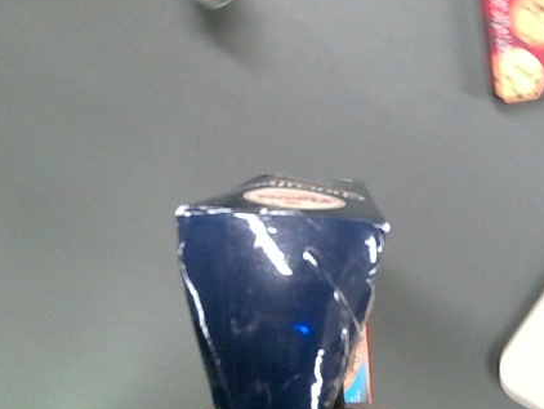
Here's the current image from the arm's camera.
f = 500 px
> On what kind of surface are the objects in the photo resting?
On a plain grey surface.
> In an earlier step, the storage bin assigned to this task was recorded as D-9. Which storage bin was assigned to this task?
The storage bin assigned to this task was D-9.
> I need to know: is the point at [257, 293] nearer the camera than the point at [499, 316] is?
yep
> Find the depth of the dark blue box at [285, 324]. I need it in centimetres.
9.2 cm
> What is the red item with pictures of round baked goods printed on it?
It appears to be a package of cookies.
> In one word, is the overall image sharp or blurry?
Blurry
